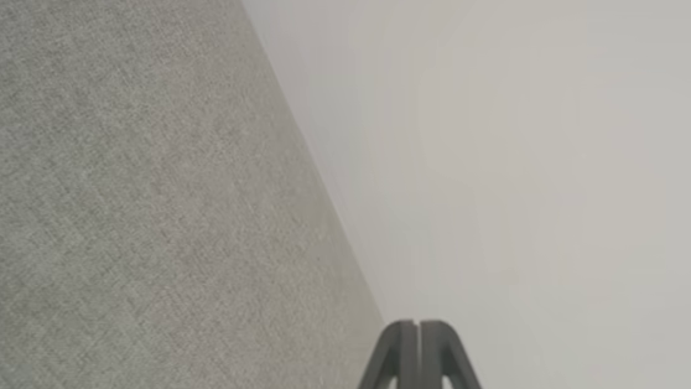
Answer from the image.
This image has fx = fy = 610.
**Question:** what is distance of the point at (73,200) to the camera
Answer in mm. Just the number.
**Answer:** 210

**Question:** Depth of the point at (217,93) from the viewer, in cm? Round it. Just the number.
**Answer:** 33

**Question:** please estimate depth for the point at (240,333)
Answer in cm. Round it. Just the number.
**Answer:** 27

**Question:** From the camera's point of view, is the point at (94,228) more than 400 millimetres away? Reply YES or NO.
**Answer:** NO.

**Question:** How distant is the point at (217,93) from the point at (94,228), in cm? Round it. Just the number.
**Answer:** 13

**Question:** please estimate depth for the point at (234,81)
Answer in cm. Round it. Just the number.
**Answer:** 36

